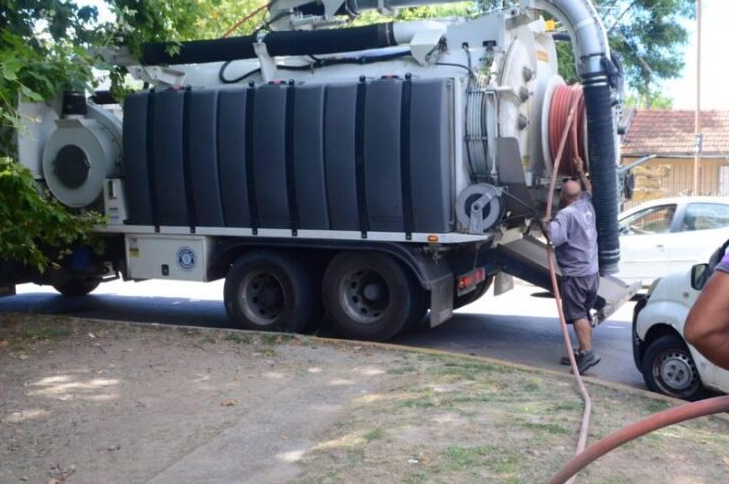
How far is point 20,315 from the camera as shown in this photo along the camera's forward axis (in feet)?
33.0

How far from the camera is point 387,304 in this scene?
9336mm

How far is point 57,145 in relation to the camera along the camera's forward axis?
1067cm

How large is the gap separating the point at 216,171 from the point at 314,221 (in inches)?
48.2

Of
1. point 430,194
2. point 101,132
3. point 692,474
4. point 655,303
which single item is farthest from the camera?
point 101,132

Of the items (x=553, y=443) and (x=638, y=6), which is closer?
(x=553, y=443)

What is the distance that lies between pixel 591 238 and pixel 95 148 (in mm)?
5523

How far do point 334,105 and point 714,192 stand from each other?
52.3ft

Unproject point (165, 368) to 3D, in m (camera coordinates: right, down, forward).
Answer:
(-1.57, 1.00, 7.50)

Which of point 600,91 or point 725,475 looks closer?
point 725,475

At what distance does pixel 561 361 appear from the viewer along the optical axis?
863 centimetres

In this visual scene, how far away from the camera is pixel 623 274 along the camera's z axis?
38.3 ft

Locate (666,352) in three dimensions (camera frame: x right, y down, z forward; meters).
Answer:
(2.33, 0.85, 7.12)

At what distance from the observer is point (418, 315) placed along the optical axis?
9.35m

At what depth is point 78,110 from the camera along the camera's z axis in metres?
10.8

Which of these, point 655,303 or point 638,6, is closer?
point 655,303

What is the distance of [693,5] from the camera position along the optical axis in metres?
24.3

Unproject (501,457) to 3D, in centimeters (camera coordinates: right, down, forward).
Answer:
(72, 114, 490)

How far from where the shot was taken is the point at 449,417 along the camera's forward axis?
5.70 meters

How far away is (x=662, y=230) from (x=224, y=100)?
5.84 meters

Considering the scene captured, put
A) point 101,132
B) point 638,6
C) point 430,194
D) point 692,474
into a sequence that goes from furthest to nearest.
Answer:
point 638,6 > point 101,132 > point 430,194 > point 692,474

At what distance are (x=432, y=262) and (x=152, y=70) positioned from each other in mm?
3703

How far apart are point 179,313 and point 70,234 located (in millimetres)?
2231
